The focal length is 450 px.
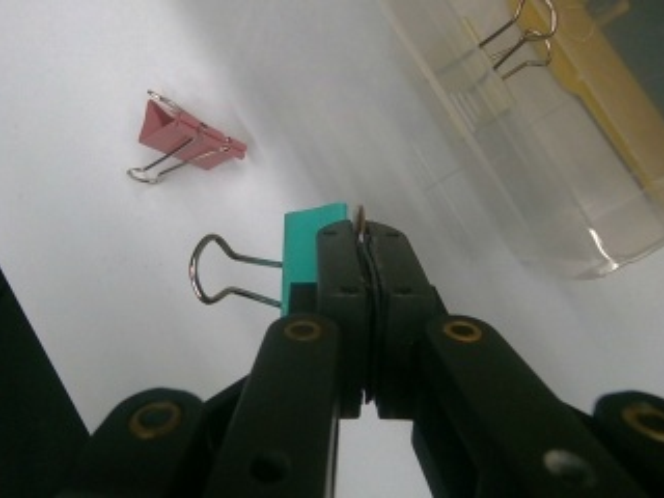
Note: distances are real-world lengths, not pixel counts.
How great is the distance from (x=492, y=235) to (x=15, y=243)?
24.7 cm

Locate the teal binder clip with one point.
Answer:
(310, 250)

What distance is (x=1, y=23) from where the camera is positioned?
0.239m

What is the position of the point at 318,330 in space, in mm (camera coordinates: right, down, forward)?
(-2, 14, 75)

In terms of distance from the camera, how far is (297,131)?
23.1 cm

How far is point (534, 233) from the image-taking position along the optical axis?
223 mm

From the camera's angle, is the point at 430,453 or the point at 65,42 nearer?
the point at 430,453

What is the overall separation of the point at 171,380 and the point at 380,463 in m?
0.112

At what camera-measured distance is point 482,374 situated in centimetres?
6.4

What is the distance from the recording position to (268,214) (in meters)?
0.229

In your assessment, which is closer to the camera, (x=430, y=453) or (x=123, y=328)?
(x=430, y=453)

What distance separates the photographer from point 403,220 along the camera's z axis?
0.743ft

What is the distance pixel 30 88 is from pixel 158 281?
0.127m

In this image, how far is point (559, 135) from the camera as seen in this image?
225 millimetres

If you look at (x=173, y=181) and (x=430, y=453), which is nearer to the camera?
(x=430, y=453)

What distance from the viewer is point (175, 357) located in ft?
0.744

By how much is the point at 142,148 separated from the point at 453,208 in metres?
0.163

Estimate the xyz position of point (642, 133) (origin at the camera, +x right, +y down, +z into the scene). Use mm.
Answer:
(129, -48, 190)
